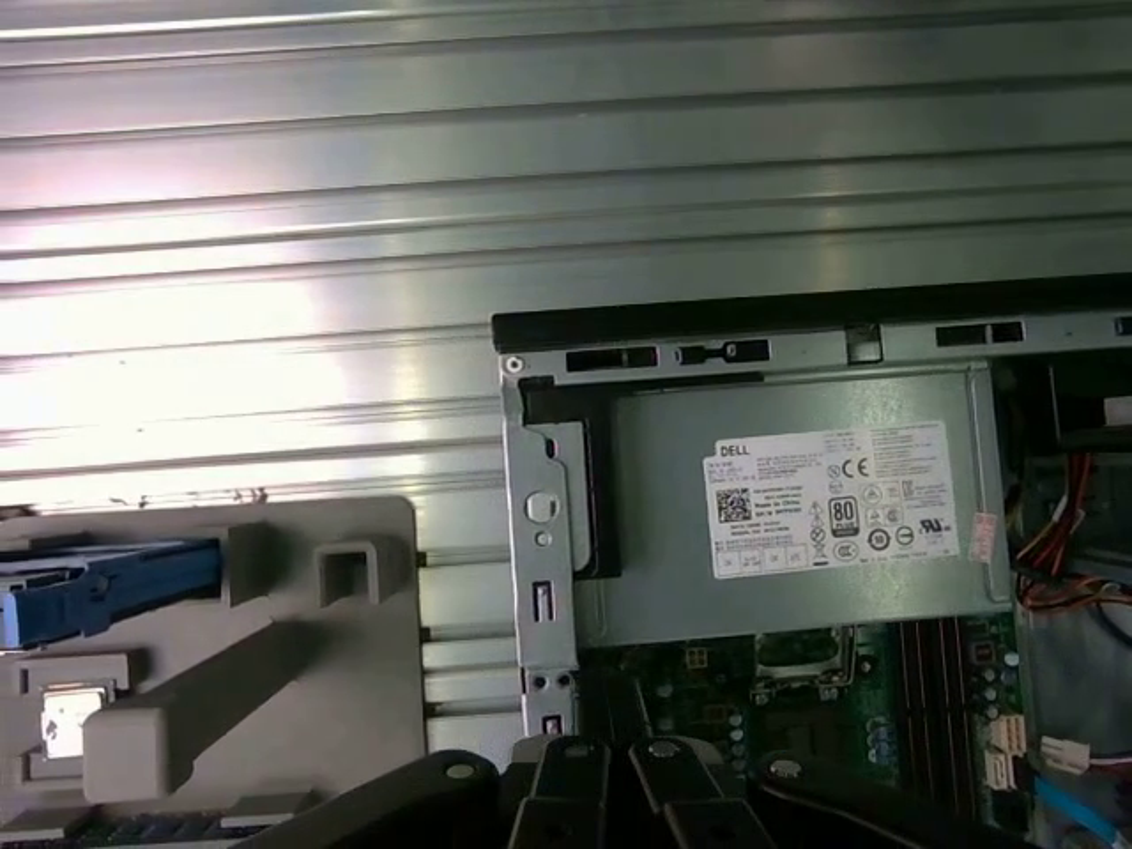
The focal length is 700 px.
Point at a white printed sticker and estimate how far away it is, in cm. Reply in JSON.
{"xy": [826, 499], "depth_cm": 21.6}
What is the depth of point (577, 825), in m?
0.09
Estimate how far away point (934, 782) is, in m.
0.35
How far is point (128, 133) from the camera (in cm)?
37.8
